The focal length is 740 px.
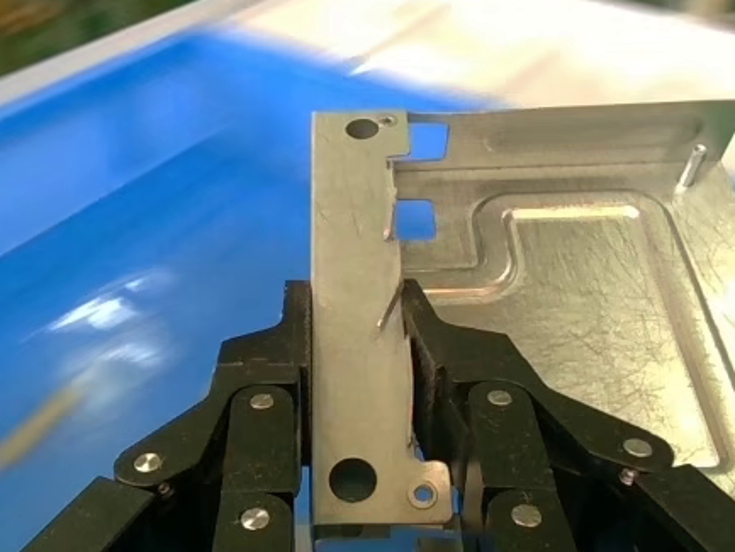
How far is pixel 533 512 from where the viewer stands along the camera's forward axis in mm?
97

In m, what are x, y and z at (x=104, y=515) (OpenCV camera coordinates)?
(-0.035, 0.031, 0.094)

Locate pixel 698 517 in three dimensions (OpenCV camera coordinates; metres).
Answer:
(0.042, 0.031, 0.098)

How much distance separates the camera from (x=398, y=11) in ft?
2.048

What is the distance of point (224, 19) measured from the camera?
626mm

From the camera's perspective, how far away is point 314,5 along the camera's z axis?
639 millimetres

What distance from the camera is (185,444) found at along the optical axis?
11.0 centimetres

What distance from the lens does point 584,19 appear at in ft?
1.968

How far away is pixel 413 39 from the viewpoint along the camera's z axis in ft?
1.925

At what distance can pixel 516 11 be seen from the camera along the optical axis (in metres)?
0.614

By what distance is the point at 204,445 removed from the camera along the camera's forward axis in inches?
4.30
